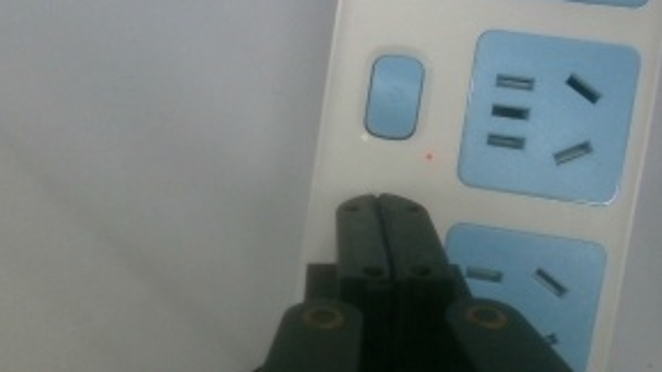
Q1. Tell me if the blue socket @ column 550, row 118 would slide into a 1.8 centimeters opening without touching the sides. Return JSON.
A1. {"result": false}

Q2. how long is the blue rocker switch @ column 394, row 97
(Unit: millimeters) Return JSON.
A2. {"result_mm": 19}

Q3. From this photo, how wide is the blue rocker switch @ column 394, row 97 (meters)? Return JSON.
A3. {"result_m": 0.01}

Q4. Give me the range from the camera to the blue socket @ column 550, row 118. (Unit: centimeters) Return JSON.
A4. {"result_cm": 11}

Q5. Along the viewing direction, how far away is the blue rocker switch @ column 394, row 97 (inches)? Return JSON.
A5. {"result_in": 4}

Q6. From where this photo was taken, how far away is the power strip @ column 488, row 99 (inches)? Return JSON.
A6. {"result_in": 4}

